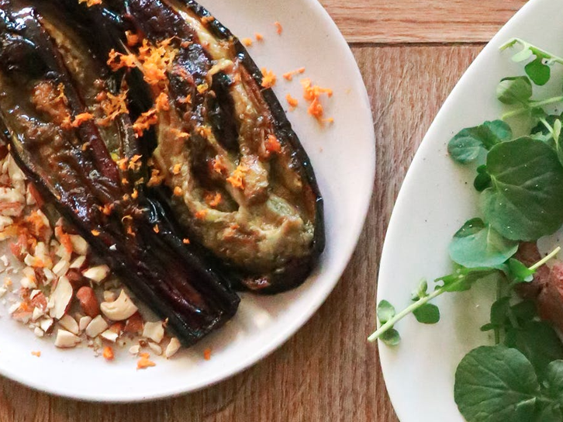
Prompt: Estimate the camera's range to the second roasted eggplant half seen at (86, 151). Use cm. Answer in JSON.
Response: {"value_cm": 43.4}

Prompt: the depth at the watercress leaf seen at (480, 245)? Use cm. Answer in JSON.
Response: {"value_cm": 41.6}

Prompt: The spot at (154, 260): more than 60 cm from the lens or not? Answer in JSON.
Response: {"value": false}

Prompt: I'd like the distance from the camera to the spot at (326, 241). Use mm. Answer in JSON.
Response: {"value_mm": 435}

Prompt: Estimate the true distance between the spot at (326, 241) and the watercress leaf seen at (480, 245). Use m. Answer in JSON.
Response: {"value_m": 0.068}

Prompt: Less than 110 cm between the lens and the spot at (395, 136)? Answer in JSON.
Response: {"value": true}

